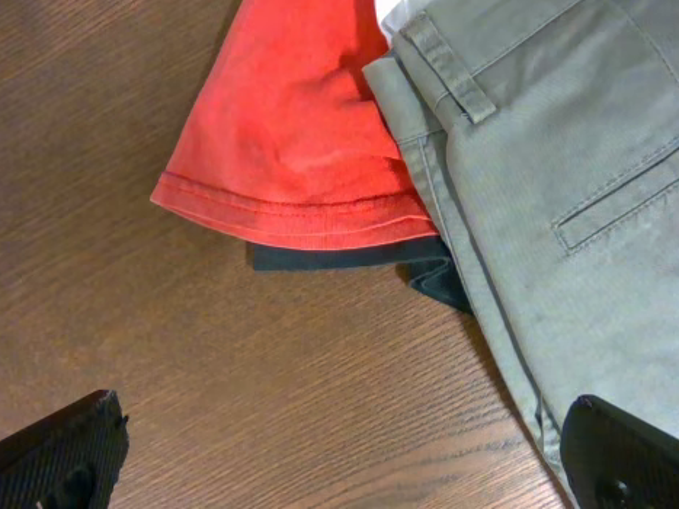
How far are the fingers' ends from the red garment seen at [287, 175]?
It measures 143 millimetres.
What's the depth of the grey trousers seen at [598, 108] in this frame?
Estimated at 186 millimetres.
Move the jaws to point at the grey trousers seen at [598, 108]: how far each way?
Slide 100 millimetres to the right and 43 millimetres up.
